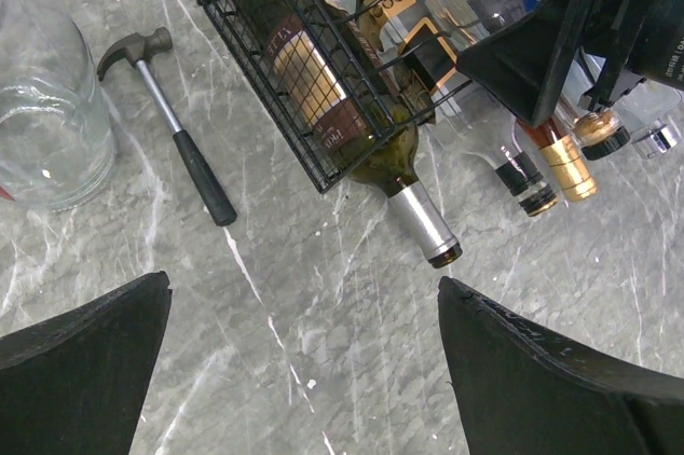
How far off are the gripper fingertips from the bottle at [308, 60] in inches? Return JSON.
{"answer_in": 9.4}
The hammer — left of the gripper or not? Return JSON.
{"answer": true}
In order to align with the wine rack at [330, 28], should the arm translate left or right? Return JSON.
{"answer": "right"}
